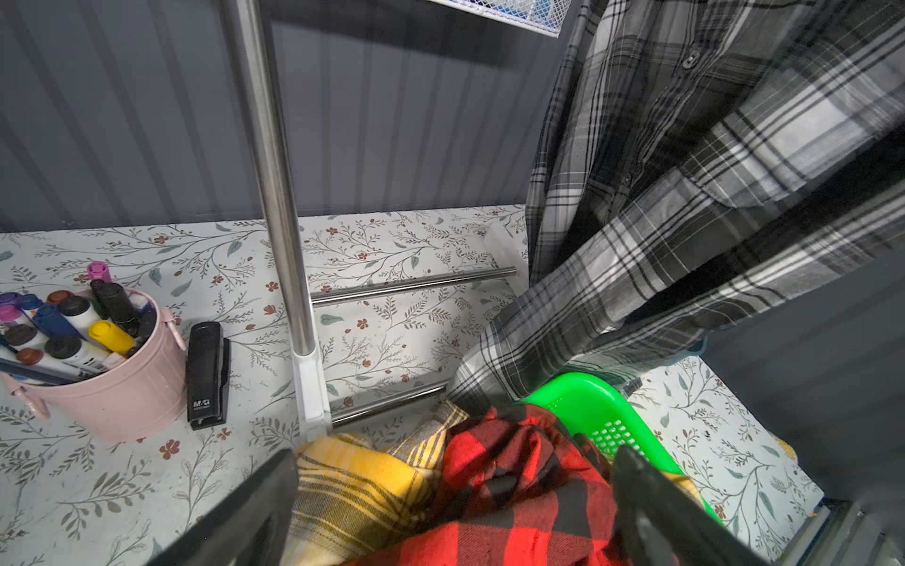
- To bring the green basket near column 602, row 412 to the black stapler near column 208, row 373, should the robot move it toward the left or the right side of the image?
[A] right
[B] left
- [B] left
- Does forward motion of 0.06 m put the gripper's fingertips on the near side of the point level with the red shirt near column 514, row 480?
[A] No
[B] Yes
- [B] Yes
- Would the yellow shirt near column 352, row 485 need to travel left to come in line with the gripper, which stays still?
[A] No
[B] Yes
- [A] No
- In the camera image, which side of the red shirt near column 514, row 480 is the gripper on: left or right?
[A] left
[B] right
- [A] left
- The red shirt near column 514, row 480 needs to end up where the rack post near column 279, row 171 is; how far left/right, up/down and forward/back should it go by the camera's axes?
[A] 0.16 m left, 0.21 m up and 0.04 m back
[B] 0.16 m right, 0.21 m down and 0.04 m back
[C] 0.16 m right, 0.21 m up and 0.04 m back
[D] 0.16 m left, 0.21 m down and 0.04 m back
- [A] 0.16 m left, 0.21 m up and 0.04 m back
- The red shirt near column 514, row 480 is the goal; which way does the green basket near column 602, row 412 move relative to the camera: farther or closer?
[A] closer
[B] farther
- [A] closer
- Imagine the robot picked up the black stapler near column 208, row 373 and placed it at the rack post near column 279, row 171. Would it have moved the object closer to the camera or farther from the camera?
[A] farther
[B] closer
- [B] closer
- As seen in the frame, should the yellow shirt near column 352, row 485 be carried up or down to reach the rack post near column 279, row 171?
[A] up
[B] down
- [A] up
